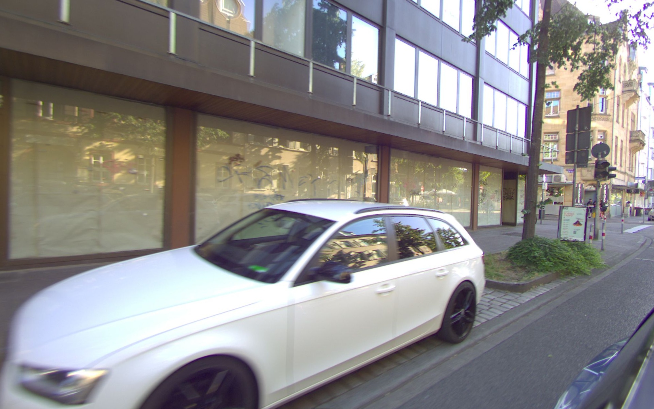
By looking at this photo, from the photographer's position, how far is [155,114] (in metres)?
6.25

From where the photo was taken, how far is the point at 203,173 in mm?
6826

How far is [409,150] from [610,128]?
30073 millimetres

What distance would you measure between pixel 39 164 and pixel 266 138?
4075 millimetres

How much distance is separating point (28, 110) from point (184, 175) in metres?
2.42

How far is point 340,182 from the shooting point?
9287 millimetres

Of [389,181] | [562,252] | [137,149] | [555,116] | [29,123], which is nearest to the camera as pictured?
[29,123]

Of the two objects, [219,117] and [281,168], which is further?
[281,168]

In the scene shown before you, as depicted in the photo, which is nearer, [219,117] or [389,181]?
[219,117]

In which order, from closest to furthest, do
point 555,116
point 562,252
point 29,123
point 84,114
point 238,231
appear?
point 238,231, point 29,123, point 84,114, point 562,252, point 555,116

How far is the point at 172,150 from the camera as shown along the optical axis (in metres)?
6.39

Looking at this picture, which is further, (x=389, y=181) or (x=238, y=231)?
(x=389, y=181)

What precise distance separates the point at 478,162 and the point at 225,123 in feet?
36.8

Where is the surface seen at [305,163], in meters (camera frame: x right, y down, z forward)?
(-0.44, -0.90, 8.45)

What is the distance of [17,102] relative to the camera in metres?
5.01

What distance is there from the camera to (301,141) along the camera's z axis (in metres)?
8.38

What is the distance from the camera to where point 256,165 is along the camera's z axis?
24.9ft

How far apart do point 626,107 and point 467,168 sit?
108 feet

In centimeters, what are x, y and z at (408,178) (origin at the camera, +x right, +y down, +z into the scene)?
(287, -71, 1128)

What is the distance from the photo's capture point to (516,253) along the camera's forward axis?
8.12m

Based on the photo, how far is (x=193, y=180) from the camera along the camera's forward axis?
6.65 metres

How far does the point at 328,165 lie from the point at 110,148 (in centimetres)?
495

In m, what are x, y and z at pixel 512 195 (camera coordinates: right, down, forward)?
(9.89, -0.27, 17.63)
